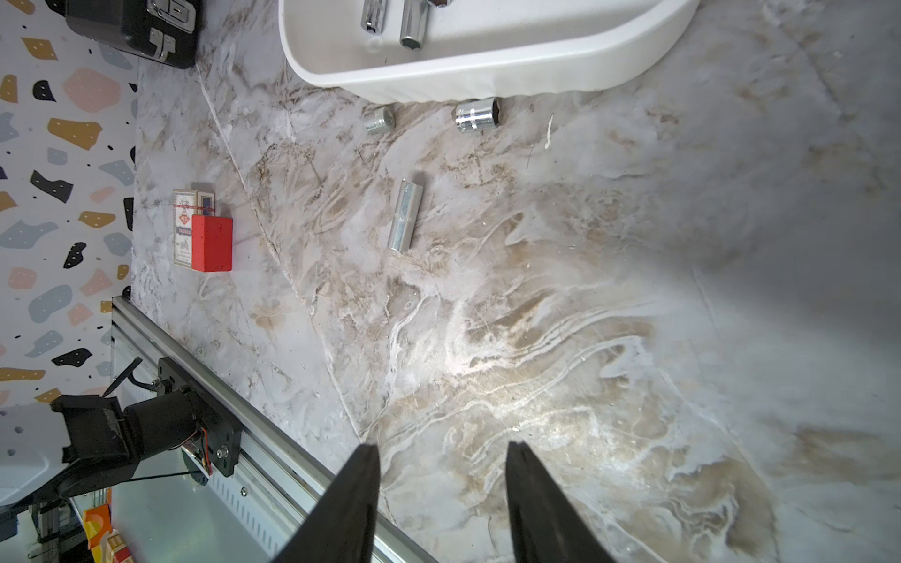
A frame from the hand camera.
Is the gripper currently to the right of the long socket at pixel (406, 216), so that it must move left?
Yes

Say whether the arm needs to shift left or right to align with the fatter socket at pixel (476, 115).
For the fatter socket at pixel (476, 115), it's right.

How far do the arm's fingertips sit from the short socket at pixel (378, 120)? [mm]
225 mm away.

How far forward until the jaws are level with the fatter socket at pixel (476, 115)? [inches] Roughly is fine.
Close to 6 in.

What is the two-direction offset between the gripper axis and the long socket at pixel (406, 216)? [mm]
To center the long socket at pixel (406, 216) on the tool axis, the gripper moves 30 mm to the left and 23 mm up.

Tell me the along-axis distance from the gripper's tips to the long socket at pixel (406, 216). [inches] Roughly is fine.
Something like 7 in.

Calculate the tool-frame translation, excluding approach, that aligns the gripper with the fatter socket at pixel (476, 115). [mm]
Move 19 mm to the right and 85 mm up.

